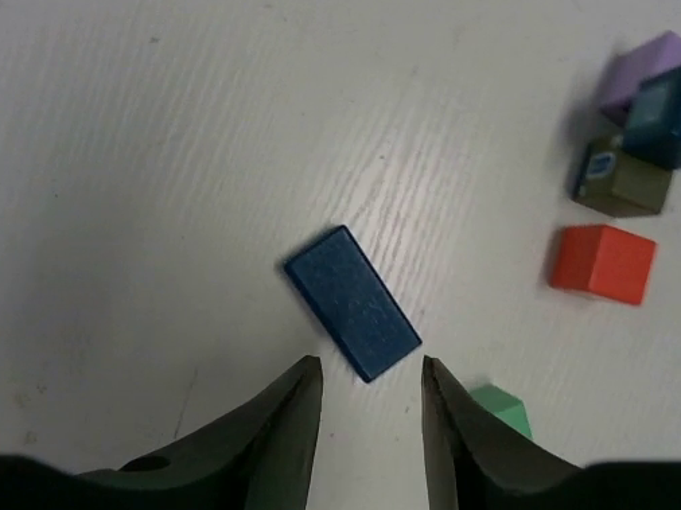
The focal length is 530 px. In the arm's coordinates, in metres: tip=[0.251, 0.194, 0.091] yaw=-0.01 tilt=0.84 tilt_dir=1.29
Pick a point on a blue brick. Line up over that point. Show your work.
Blue brick: pixel (330, 273)
Spot straight below the gripper: (329, 338)
Gap right in the picture: about 0.000 m
Gap up in the picture: about 0.026 m
Picture right, in the arm's axes = (cos(yaw), sin(yaw)) = (cos(-0.01), sin(-0.01)) = (1.000, -0.010)
Picture up, in the arm's axes = (-sin(yaw), cos(yaw)) = (0.010, 1.000)
Move = gap right * picture right + gap up * picture up = 0.000 * (1.000, -0.010) + 0.026 * (0.010, 1.000) = (0.000, 0.026) m
Goal = tip + move = (0.251, 0.194) + (0.000, 0.026) = (0.251, 0.220) m
Length of the move = sqrt(0.000^2 + 0.026^2) = 0.026 m
Lined up before the move (within 0.02 m)? 0.026 >= 0.02, so no
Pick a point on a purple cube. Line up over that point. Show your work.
Purple cube: pixel (668, 51)
Spot straight below the gripper: (329, 338)
Gap right in the picture: about 0.140 m
Gap up in the picture: about 0.120 m
Picture right, in the arm's axes = (cos(yaw), sin(yaw)) = (cos(-0.01), sin(-0.01)) = (1.000, -0.010)
Picture up, in the arm's axes = (-sin(yaw), cos(yaw)) = (0.010, 1.000)
Move = gap right * picture right + gap up * picture up = 0.140 * (1.000, -0.010) + 0.120 * (0.010, 1.000) = (0.141, 0.119) m
Goal = tip + move = (0.251, 0.194) + (0.141, 0.119) = (0.392, 0.313) m
Length of the move = sqrt(0.141^2 + 0.119^2) = 0.185 m
Lined up before the move (within 0.02 m)? 0.185 >= 0.02, so no
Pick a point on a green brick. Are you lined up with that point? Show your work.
Green brick: pixel (617, 183)
Spot straight below the gripper: (329, 338)
Gap right in the picture: about 0.118 m
Gap up in the picture: about 0.064 m
Picture right, in the arm's axes = (cos(yaw), sin(yaw)) = (cos(-0.01), sin(-0.01)) = (1.000, -0.010)
Picture up, in the arm's axes = (-sin(yaw), cos(yaw)) = (0.010, 1.000)
Move = gap right * picture right + gap up * picture up = 0.118 * (1.000, -0.010) + 0.064 * (0.010, 1.000) = (0.119, 0.063) m
Goal = tip + move = (0.251, 0.194) + (0.119, 0.063) = (0.370, 0.257) m
Length of the move = sqrt(0.119^2 + 0.063^2) = 0.135 m
Lined up (within 0.02 m)? 0.135 >= 0.02, so no
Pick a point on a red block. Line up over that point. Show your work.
Red block: pixel (604, 263)
Spot straight below the gripper: (329, 338)
Gap right in the picture: about 0.116 m
Gap up in the picture: about 0.031 m
Picture right, in the arm's axes = (cos(yaw), sin(yaw)) = (cos(-0.01), sin(-0.01)) = (1.000, -0.010)
Picture up, in the arm's axes = (-sin(yaw), cos(yaw)) = (0.010, 1.000)
Move = gap right * picture right + gap up * picture up = 0.116 * (1.000, -0.010) + 0.031 * (0.010, 1.000) = (0.116, 0.030) m
Goal = tip + move = (0.251, 0.194) + (0.116, 0.030) = (0.367, 0.224) m
Length of the move = sqrt(0.116^2 + 0.030^2) = 0.120 m
Lined up before the move (within 0.02 m)? 0.120 >= 0.02, so no
